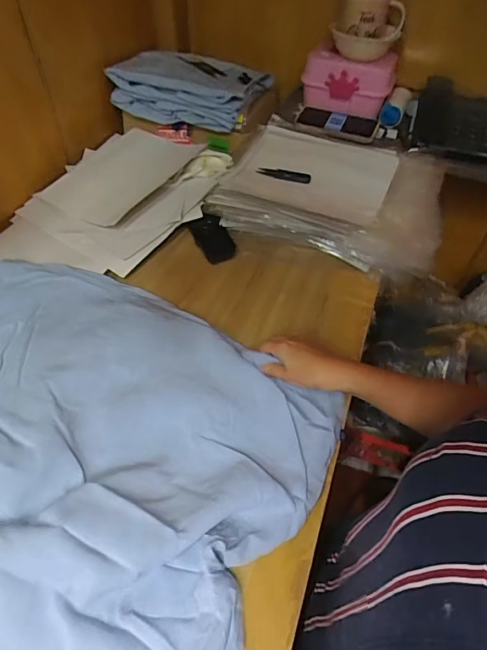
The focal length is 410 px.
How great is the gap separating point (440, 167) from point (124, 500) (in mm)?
709

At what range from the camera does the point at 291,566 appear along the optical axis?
0.395m

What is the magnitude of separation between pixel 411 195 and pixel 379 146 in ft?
0.502

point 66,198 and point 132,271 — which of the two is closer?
point 132,271

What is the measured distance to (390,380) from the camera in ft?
1.468

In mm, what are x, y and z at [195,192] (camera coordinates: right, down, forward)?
(-84, -232, 728)

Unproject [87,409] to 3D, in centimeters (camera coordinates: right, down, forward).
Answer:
(-18.1, 9.8, 48.2)

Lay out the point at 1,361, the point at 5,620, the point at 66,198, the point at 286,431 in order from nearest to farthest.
the point at 5,620 → the point at 286,431 → the point at 1,361 → the point at 66,198

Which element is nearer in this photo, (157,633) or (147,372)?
(157,633)

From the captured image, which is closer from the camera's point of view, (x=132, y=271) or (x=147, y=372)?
(x=147, y=372)

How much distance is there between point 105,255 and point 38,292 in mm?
112

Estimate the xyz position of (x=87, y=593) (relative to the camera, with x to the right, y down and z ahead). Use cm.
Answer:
(-13.6, 23.3, 36.0)

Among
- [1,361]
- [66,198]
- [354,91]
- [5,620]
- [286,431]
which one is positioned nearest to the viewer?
[5,620]

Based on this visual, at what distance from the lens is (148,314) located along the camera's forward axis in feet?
1.844

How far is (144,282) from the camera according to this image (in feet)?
2.061

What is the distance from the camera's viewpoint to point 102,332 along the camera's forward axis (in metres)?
0.538

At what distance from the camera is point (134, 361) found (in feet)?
1.704

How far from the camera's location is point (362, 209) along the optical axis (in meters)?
0.668

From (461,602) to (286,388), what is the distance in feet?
1.031

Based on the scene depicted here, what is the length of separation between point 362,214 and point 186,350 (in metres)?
0.356

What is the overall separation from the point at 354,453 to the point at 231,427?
655 millimetres

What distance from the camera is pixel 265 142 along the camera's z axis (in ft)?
2.637

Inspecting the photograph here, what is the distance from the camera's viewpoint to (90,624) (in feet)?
1.161
